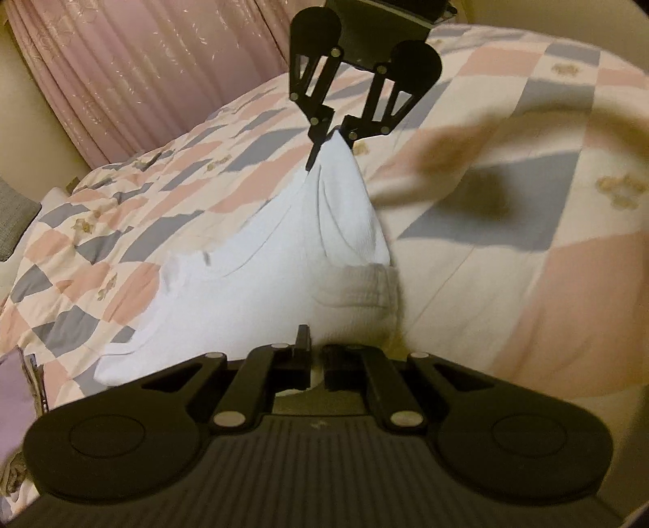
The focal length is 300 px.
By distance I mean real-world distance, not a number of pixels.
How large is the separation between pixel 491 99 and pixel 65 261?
974mm

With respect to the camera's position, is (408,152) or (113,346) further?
(408,152)

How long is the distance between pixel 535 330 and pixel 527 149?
0.738 feet

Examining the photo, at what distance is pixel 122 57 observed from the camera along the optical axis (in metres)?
1.264

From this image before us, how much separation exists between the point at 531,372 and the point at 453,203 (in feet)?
0.572

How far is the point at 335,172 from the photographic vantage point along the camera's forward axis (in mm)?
236

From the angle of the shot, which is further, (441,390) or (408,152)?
(408,152)

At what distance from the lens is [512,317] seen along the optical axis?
171 mm

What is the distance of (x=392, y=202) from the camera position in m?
0.300

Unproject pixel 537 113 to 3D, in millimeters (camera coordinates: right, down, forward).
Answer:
(307, -204, 293)

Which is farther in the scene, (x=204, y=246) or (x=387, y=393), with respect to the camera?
(x=204, y=246)

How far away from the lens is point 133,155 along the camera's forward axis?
1.736 metres

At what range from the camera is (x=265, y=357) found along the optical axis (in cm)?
9.6

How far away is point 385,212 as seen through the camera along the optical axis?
0.292m

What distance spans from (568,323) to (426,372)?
0.506 ft

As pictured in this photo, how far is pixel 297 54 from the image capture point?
20.1 cm

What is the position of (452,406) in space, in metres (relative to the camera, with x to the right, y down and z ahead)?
(0.033, 0.035, 0.061)
